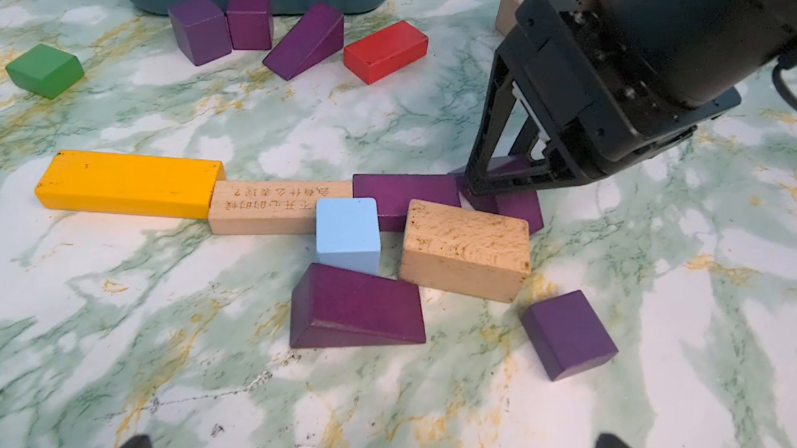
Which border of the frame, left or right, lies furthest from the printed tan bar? right
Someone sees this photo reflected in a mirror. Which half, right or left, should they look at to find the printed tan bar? right
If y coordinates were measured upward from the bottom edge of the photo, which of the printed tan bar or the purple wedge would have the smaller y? the purple wedge
